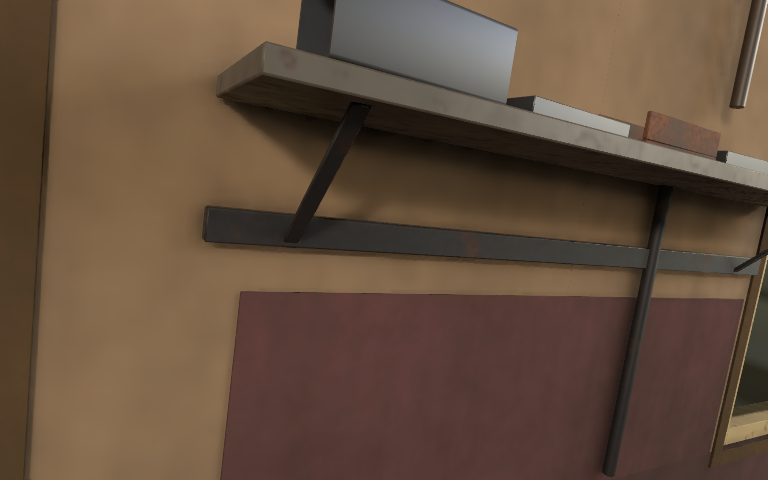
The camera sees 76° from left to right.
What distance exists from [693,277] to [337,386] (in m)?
0.82

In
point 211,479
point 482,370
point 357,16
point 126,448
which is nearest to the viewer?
point 357,16

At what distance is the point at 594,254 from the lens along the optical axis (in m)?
0.85

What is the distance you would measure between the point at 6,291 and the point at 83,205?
107 millimetres

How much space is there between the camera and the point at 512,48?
495 millimetres

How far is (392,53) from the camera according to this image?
16.78 inches

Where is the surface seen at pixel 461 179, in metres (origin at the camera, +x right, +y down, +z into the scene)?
(0.114, -0.089, 0.720)

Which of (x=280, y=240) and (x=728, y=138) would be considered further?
(x=728, y=138)

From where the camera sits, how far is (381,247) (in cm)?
65.2

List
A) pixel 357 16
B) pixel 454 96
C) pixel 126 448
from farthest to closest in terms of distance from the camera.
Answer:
pixel 126 448
pixel 454 96
pixel 357 16

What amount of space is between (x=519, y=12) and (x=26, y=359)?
29.71 inches

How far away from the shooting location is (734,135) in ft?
3.39

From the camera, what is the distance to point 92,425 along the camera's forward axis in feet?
1.77

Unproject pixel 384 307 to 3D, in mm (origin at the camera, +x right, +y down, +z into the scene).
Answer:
(1, 95, 689)

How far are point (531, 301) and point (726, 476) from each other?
93.3 centimetres

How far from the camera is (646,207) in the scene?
36.76 inches

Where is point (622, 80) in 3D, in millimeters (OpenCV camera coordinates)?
(411, -275, 845)

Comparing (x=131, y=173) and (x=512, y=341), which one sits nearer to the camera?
(x=131, y=173)

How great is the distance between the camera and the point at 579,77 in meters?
0.80

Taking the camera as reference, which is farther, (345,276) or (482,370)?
(482,370)

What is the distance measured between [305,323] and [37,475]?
12.73 inches

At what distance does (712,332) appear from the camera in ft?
3.65

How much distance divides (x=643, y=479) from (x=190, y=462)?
3.219ft
